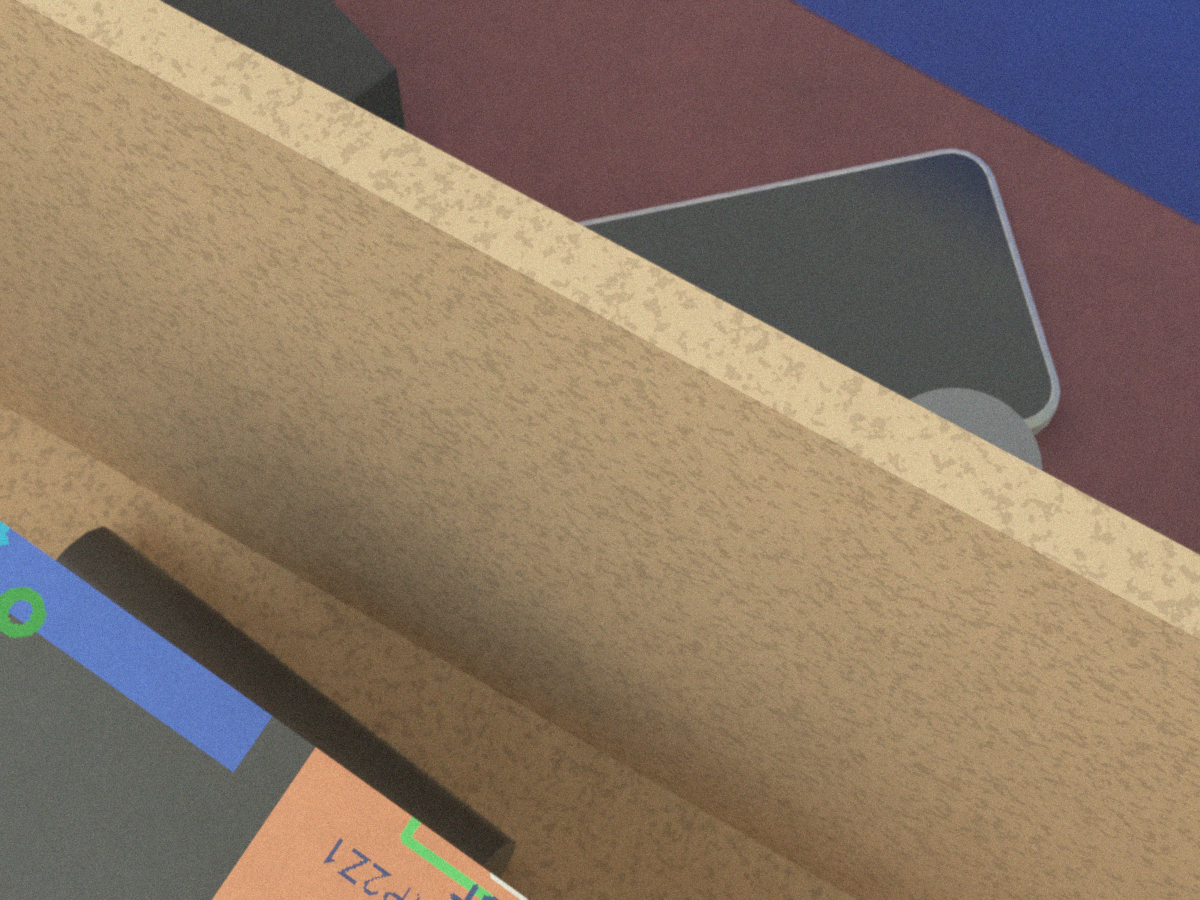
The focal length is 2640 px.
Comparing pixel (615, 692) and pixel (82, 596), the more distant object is pixel (615, 692).
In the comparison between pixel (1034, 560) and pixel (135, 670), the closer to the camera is pixel (1034, 560).
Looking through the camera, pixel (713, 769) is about 20.4 inches away.
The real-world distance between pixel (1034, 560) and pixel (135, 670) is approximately 5.5 inches.
